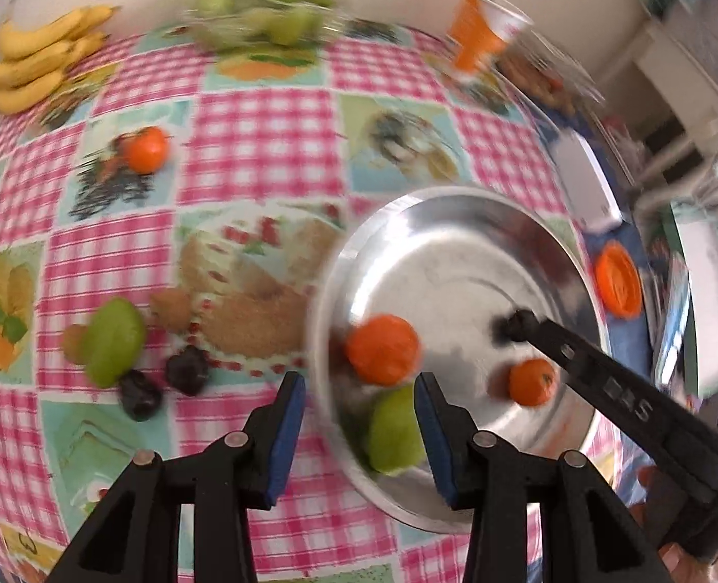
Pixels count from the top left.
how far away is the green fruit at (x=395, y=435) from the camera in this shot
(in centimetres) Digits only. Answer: 14.7
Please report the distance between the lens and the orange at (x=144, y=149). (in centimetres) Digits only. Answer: 16.5
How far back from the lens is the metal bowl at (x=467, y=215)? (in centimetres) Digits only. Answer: 21.7
